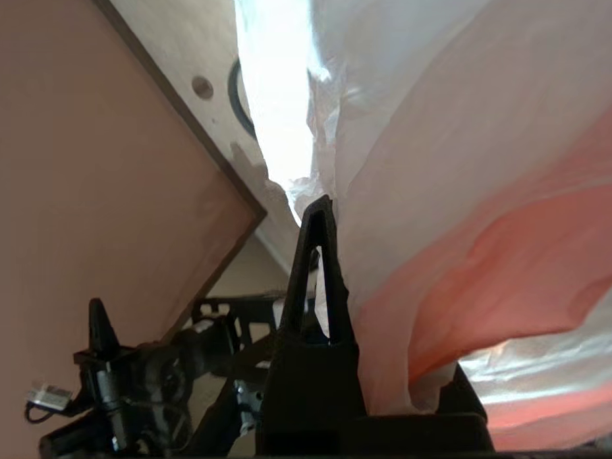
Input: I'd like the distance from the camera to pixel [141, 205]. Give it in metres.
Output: About 0.938 meters from the camera.
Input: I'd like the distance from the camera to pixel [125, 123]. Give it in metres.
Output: About 0.941 meters from the camera.
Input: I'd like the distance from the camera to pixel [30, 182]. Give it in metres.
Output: About 0.781 meters from the camera.
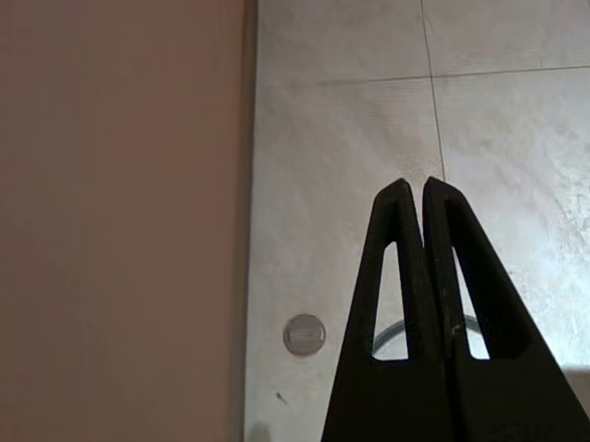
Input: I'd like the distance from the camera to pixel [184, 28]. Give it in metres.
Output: About 0.648 meters from the camera.
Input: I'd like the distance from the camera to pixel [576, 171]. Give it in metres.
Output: About 0.802 meters from the camera.
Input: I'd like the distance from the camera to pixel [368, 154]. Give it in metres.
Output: About 0.871 meters from the camera.
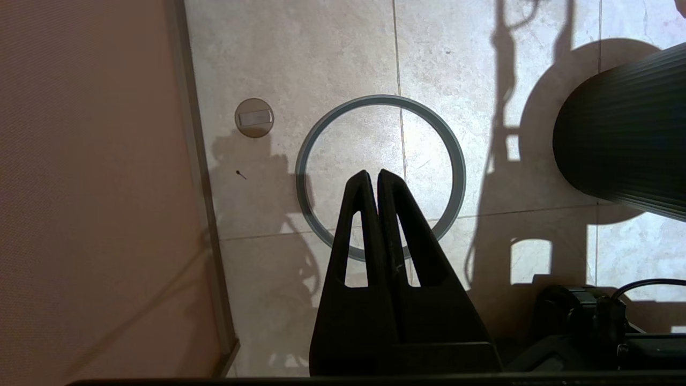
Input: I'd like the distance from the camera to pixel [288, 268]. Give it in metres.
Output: About 0.573 meters from the camera.
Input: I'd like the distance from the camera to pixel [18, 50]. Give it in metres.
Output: About 0.241 meters from the camera.
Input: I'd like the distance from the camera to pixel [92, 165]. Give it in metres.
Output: About 0.301 meters from the camera.
